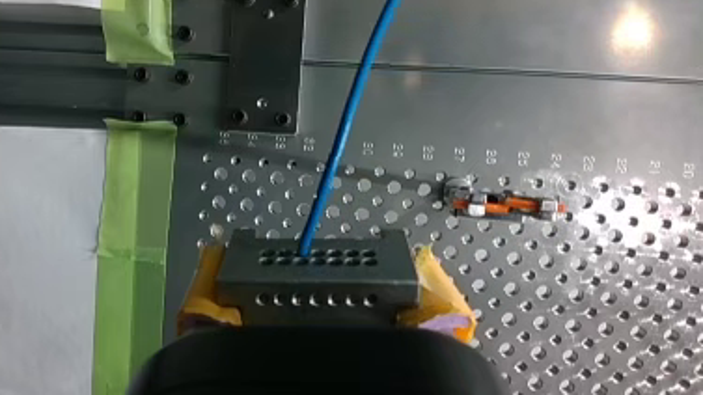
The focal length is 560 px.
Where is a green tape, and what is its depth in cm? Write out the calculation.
Pixel: (140, 142)
Endpoints: (99, 256), (164, 261)
Span in pixels = sqrt((164 - 99)**2 + (261 - 256)**2) = 65 px
Real span ~ 4.8 cm
Depth = focal length * real span / span in pixels = 560 * 4.8 / 65 = 41.4 cm
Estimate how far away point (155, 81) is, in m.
0.393
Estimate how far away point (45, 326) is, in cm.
41.0
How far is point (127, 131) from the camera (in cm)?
39.7
